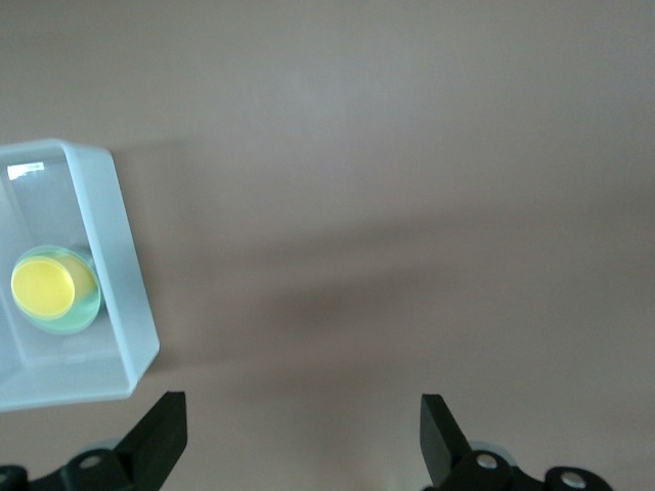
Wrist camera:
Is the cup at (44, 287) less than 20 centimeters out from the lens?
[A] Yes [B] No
B

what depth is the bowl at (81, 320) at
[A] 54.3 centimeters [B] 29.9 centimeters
A

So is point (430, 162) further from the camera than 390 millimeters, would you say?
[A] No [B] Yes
B

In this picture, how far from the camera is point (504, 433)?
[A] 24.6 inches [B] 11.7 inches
A

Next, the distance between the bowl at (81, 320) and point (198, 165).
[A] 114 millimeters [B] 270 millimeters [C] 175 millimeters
B

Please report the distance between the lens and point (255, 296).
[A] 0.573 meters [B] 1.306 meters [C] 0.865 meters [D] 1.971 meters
A

